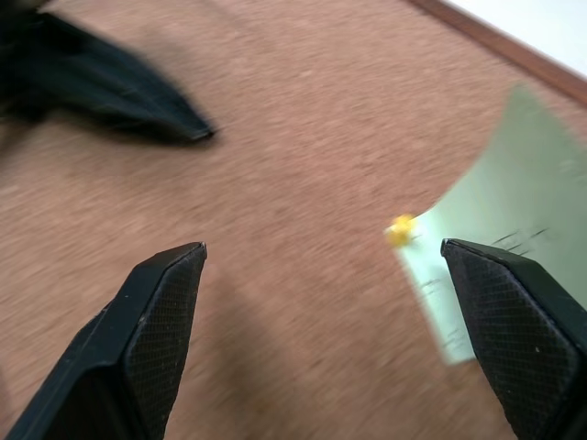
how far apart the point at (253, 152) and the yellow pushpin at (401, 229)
6.9 cm.
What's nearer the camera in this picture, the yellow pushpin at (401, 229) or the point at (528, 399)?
The point at (528, 399).
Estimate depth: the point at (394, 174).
14.9 cm.
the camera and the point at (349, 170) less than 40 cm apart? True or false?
True.
